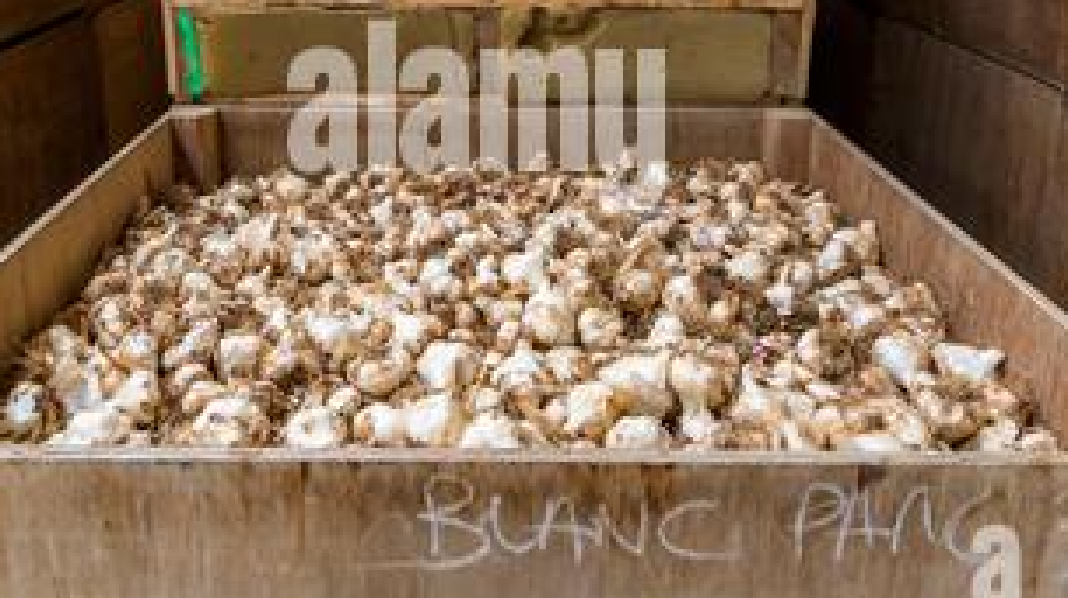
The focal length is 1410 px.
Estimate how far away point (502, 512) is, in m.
1.068
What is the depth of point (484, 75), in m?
2.090
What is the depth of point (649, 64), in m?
2.082
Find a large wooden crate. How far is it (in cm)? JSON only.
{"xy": [502, 515], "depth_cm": 106.9}
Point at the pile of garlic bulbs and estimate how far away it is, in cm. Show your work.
Pixel: (516, 323)
Edges: (43, 333), (999, 354)
Size in the image = √((999 − 43)² + (354 − 333)²) = 956 px
Actual size ≈ 100.8 cm
Distance from the camera = focal length × actual size ÷ size in the image = 1410 × 100.8 ÷ 956 = 148.7 cm
